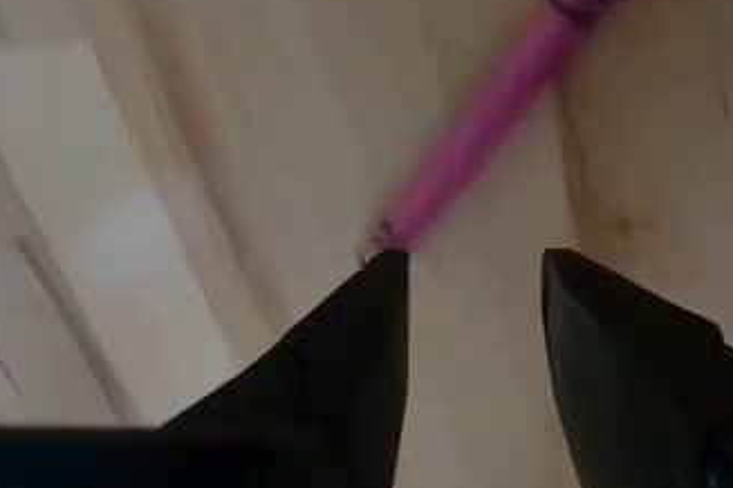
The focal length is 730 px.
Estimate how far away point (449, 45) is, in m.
0.13
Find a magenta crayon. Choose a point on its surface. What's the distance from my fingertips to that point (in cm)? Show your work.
Where the fingertips would meet: at (491, 287), depth ~ 11.0 cm
Magenta crayon: at (498, 113), depth ~ 12.5 cm
Ahead = object depth - fingertip depth = 12.5 - 11.0 = 1.5 cm
Right of the fingertips ~ 0.3 cm
Down from the fingertips ~ -2.7 cm
Total distance = sqrt(ahead**2 + right**2 + down**2) = sqrt(1.5**2 + 0.3**2 + (-2.7)**2) = 3.1 cm
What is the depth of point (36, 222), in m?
0.18
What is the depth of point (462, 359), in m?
0.17
